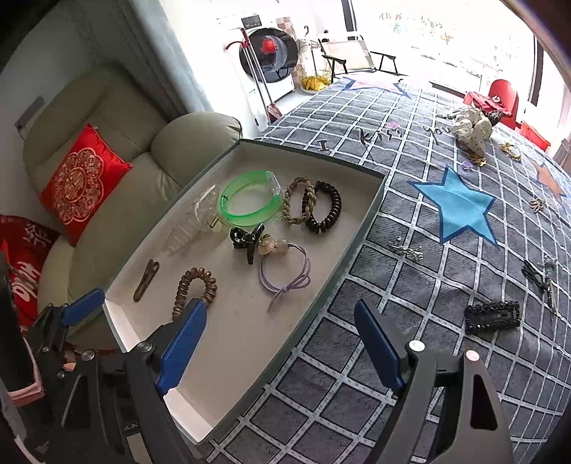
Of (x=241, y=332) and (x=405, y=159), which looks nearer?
(x=241, y=332)

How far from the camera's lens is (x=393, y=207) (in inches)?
8.32

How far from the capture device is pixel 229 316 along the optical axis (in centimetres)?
19.0

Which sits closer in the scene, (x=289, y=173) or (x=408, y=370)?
(x=408, y=370)

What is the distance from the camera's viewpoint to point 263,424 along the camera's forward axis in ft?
0.44

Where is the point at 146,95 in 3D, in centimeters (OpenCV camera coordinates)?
(-63.1, -70.6, 71.8)

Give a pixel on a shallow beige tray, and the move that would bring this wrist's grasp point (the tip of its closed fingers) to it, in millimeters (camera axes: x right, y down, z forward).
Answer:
[249,338], offset (-26, 45, 46)

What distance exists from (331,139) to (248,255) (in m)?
0.22

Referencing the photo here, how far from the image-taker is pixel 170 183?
498 mm

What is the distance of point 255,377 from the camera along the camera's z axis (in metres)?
0.16

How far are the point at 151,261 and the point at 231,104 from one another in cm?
107.7

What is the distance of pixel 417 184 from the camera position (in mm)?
220

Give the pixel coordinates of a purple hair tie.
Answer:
(285, 275)

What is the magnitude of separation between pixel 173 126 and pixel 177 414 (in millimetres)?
806

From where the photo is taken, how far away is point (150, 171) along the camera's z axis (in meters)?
0.56

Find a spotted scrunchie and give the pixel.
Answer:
(473, 130)

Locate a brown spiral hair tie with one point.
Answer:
(194, 285)

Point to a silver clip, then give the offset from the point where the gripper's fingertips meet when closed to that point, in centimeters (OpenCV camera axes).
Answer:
(402, 250), offset (11.5, -3.0, 5.4)

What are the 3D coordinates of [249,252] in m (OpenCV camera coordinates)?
(-0.028, 0.008, 0.205)

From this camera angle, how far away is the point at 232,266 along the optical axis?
0.22m

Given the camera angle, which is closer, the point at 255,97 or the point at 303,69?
the point at 255,97

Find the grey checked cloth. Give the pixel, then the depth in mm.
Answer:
[436, 324], 143 mm

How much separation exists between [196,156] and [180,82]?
1.579 feet
